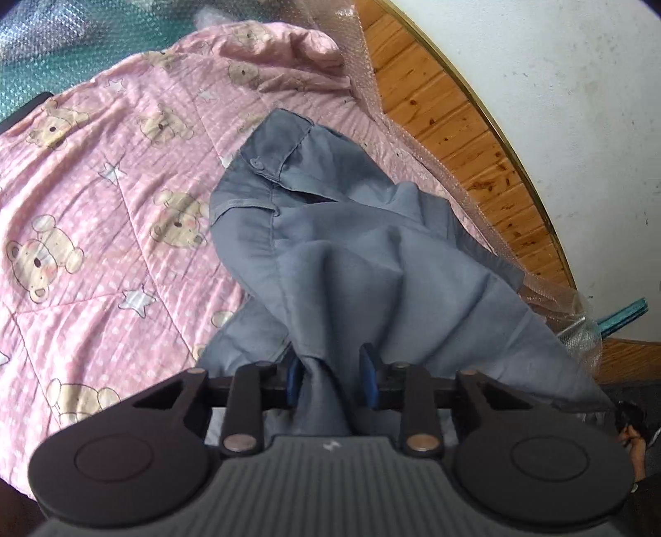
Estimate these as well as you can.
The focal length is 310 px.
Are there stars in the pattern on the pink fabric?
Yes, there are stars.
Length of the straight line joining the spot at column 454, row 123 and the pink teddy-bear quilt at column 103, row 231 in millimeters?
716 millimetres.
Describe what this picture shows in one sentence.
A black gripper is at a crumpled grey-blue garment lying on a pink quilt printed with teddy bears, with bubble wrap and a curved wood-plank surface behind it.
distance from camera to the spot at pixel column 431, row 131 in millimeters?
653 millimetres.
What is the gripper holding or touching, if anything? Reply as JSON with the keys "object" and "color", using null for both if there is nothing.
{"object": "garment", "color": "grey-blue"}
